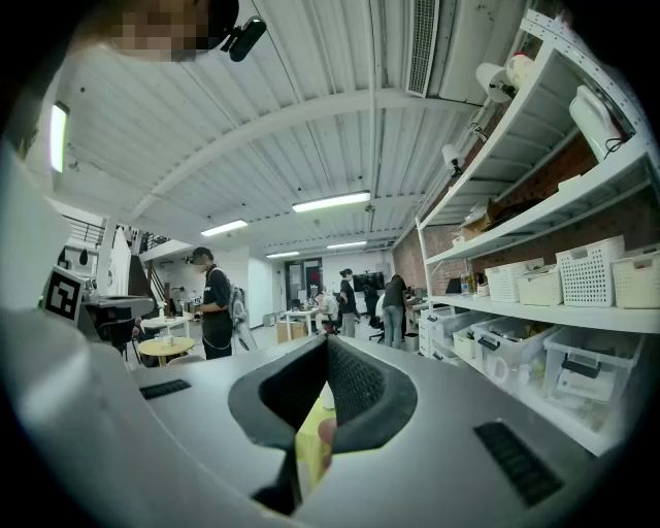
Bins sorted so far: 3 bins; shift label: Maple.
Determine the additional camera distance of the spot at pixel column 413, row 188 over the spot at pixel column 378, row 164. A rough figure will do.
0.6 m
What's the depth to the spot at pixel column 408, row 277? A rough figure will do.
4.2 m
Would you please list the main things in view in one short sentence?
There are several people, white shelves with baskets and clear bins, tables, ceiling lights and a black-and-white square marker.
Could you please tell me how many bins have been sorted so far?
3 bins
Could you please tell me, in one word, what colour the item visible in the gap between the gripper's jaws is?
Yellow
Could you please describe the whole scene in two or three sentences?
This is a wide, fisheye view of a bright indoor workspace with a white ribbed ceiling and strip lights. Several people are standing or working around tables in the background. White shelving with baskets and clear plastic bins runs along a brick wall on the right, and the gripper is in the foreground.
